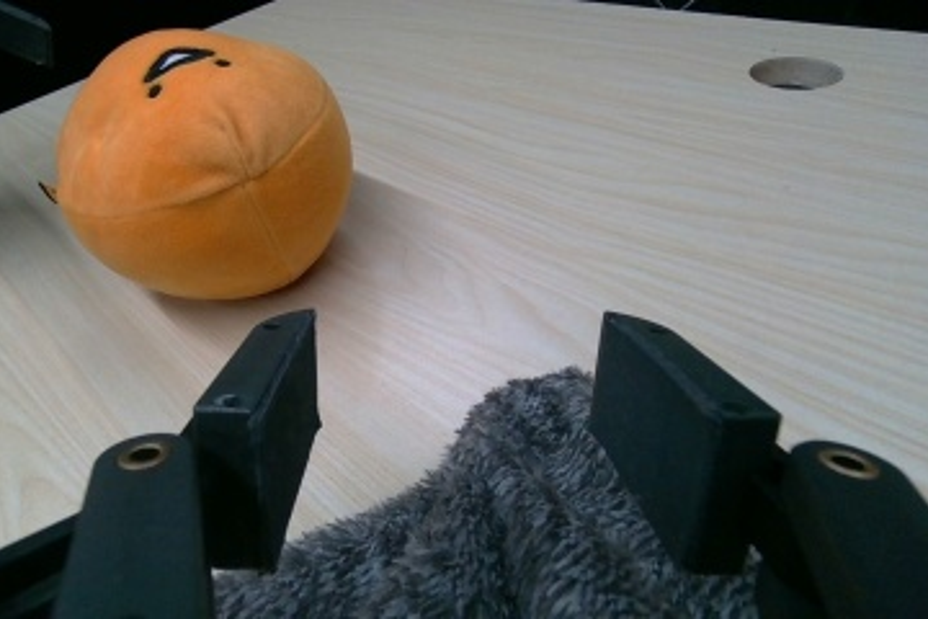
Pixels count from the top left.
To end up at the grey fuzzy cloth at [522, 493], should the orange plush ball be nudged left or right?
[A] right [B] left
A
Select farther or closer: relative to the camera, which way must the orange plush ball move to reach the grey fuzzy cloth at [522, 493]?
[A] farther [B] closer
B
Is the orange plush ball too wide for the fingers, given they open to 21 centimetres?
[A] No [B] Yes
A
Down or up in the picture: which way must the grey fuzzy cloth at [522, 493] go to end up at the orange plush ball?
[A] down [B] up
B
